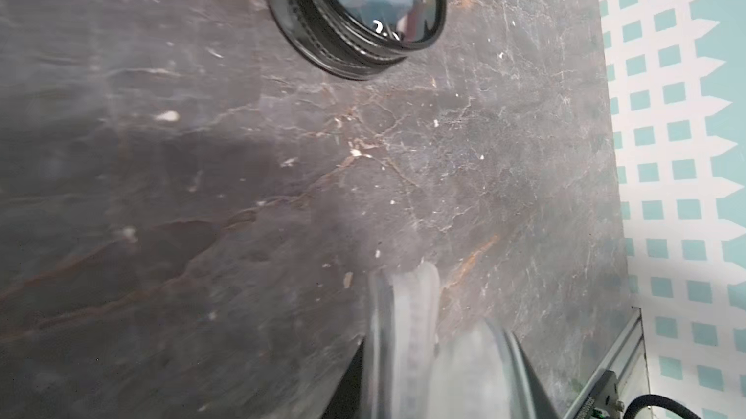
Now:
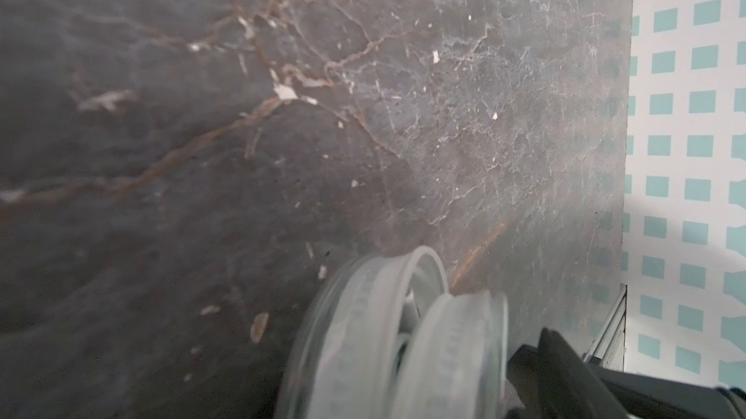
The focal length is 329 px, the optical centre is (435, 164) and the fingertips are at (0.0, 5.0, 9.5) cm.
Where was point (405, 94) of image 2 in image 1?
[419, 147]
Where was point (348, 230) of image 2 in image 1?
[390, 230]
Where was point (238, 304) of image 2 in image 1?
[338, 265]
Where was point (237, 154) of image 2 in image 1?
[336, 185]
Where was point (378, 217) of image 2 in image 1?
[407, 223]
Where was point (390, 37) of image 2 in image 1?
[407, 115]
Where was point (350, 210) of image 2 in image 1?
[390, 218]
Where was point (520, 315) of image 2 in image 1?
[520, 311]
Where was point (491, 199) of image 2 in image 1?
[485, 217]
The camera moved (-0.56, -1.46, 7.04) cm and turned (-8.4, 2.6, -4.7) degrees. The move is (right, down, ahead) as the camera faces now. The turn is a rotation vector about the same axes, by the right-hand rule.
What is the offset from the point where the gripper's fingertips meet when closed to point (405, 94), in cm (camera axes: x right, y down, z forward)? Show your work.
Same point in image 1: (419, 147)
Lens distortion: small
With the camera's turn undone = (419, 147) rotated by (8.4, -2.6, 4.7) degrees = (407, 96)
Parallax in x = 407 - 405 = 2 px, too small to triangulate
Depth by eye ≈ 11.8 cm
Right of the camera = (x - centre x) * depth / focal length = (405 - 435) * 11.8 / 329 = -1.1 cm
Down from the camera = (y - centre y) * depth / focal length = (94 - 164) * 11.8 / 329 = -2.5 cm
From the fingertips = (right, down, depth) - fingertips = (-1.1, -2.5, 11.8) - (0.0, 5.0, 9.5) = (-1.1, -7.5, 2.3) cm
Is that point where the fingertips would close? no
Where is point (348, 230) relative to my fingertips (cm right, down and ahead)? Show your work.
Same point in image 1: (390, 230)
Lens distortion: small
With the camera's turn undone = (390, 230) rotated by (8.4, -2.6, 4.7) degrees = (372, 177)
Parallax in y = 177 - 230 = -53 px
Pixels from centre = 177 - 164 = 13 px
Depth = (focal length * move down - pixels from centre * move ahead) / parallax = (329 * (-1.46) - 13 * 7.04) / (-53) = (-480.34 - 91.52) / (-53) = -571.86 / (-53) = 10.8 cm
Right of the camera ≈ -2.9 cm
Down from the camera ≈ 2.0 cm
From the fingertips = (right, down, depth) - fingertips = (-2.9, 2.0, 10.8) - (0.0, 5.0, 9.5) = (-2.9, -3.0, 1.3) cm
Is that point where the fingertips would close? no
